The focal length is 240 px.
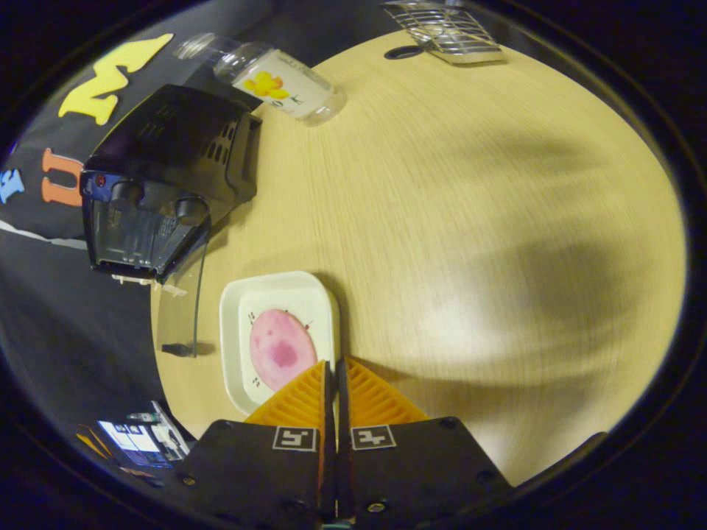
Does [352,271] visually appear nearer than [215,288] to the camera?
Yes

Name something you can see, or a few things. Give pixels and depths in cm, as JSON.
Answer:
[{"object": "bench", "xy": [448, 221], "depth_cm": 12.4}]

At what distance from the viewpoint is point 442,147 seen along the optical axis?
0.13 metres

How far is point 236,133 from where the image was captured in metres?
0.25

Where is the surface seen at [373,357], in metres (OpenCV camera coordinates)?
(0.013, 0.064, 0.135)

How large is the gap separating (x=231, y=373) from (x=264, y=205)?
0.662ft

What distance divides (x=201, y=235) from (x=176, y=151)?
5.09 inches

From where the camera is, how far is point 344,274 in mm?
158

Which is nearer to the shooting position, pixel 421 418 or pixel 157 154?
pixel 421 418

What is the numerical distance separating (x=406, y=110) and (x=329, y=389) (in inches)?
9.01

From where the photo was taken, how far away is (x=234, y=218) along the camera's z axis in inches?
10.63

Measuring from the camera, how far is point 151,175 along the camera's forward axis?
141mm

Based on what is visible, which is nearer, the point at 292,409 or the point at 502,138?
the point at 292,409

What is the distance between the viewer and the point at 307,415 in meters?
0.08

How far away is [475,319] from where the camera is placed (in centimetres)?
10.7

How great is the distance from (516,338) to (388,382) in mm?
80

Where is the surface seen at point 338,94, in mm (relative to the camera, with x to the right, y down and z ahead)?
(-10, -203, 185)

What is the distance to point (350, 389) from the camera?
0.10m
